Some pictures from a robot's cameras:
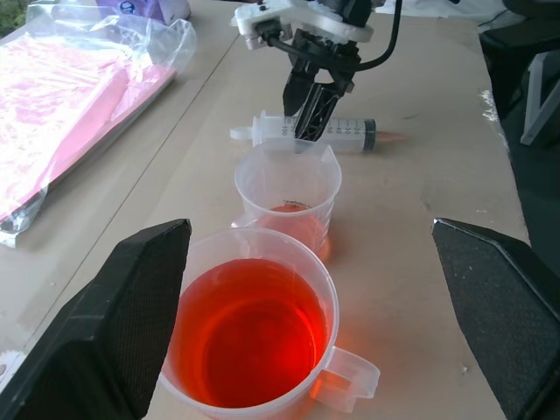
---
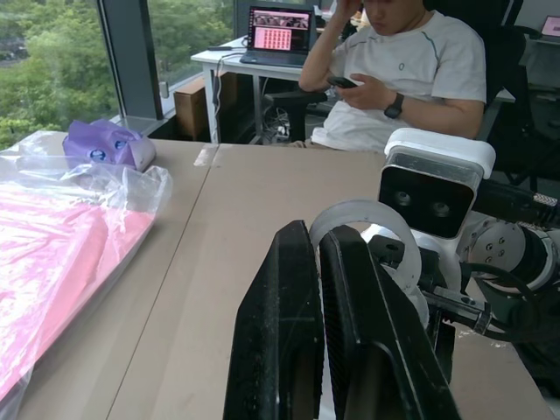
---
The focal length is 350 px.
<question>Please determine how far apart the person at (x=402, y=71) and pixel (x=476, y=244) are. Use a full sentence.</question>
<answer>The segment joining the person at (x=402, y=71) and pixel (x=476, y=244) has a length of 87.4cm.</answer>
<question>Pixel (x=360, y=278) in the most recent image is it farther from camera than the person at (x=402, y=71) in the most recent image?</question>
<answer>No</answer>
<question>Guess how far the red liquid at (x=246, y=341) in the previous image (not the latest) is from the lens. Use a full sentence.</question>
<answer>The red liquid at (x=246, y=341) in the previous image (not the latest) sits 22.1cm from the camera.</answer>
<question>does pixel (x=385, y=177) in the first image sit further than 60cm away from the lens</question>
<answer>No</answer>
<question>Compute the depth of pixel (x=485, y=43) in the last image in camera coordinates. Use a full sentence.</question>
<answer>The depth at pixel (x=485, y=43) in the last image is 97.8cm.</answer>
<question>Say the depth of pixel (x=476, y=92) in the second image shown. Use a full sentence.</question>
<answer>Pixel (x=476, y=92) in the second image shown is at a depth of 92.4cm.</answer>
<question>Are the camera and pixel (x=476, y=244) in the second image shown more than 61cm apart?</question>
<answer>No</answer>
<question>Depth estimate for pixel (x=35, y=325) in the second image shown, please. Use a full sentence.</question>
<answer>The distance between the lens and pixel (x=35, y=325) in the second image shown is 29.6cm.</answer>
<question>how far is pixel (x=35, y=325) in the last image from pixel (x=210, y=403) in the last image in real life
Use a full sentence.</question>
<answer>From pixel (x=210, y=403) in the last image to pixel (x=35, y=325) in the last image it is 16.8cm.</answer>
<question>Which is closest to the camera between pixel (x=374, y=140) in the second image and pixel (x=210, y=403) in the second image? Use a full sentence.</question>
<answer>Of pixel (x=374, y=140) in the second image and pixel (x=210, y=403) in the second image, the shallower in depth is pixel (x=210, y=403) in the second image.</answer>
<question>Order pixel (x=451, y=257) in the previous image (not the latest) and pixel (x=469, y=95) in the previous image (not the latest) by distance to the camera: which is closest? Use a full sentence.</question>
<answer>Looking at pixel (x=451, y=257) in the previous image (not the latest) and pixel (x=469, y=95) in the previous image (not the latest), the camera sits closer to pixel (x=451, y=257) in the previous image (not the latest).</answer>
